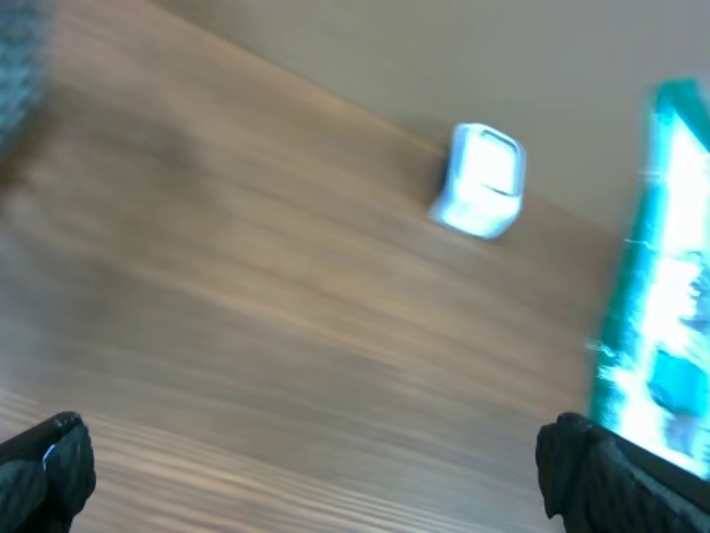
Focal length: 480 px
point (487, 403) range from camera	52 cm
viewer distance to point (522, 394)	55 cm
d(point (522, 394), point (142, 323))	41 cm
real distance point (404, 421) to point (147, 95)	43 cm
